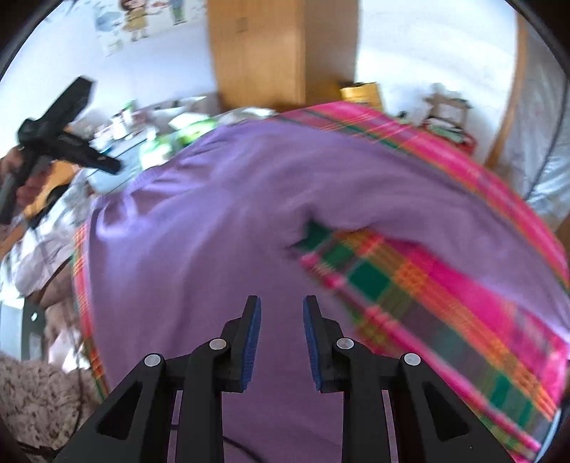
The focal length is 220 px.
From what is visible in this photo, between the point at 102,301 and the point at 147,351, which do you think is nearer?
the point at 147,351

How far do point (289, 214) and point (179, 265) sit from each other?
0.122 metres

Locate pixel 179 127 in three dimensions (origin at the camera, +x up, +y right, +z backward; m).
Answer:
(0.397, -0.357, -0.609)

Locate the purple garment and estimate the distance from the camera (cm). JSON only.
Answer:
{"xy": [213, 231], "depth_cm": 22.0}

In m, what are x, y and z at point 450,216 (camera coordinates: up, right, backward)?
(0.036, 0.209, -0.219)

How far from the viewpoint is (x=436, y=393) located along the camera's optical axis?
4.5 centimetres

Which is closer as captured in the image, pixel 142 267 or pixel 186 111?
pixel 142 267

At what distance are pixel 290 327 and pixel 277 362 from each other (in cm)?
2.9

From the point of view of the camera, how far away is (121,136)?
0.779 m

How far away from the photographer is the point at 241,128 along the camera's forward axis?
36.2cm

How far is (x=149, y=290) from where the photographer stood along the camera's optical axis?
18.3cm

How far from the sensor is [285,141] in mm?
327

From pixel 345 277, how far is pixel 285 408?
0.122 metres

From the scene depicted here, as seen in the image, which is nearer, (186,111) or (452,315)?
(452,315)

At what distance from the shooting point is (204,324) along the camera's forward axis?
0.162 metres

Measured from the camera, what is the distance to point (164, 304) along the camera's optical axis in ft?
0.569

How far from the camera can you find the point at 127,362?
0.136 meters

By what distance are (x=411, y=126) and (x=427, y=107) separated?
69.5cm

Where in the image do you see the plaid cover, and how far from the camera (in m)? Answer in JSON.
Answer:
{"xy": [427, 285], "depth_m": 0.180}
